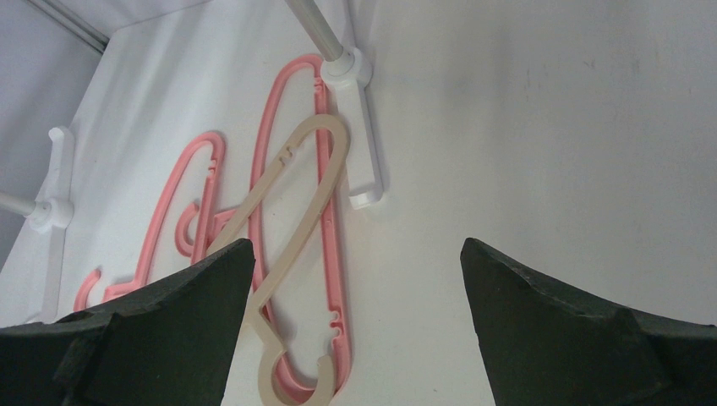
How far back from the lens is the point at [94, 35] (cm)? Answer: Approx. 78.9 centimetres.
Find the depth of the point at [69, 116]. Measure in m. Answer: Approx. 0.761 metres.
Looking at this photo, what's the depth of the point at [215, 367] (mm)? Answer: Approx. 108 millimetres.
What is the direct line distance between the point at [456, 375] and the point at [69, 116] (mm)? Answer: Approx. 897 millimetres.
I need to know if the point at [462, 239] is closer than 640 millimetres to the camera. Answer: Yes.
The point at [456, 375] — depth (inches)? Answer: Approx. 11.2 inches.
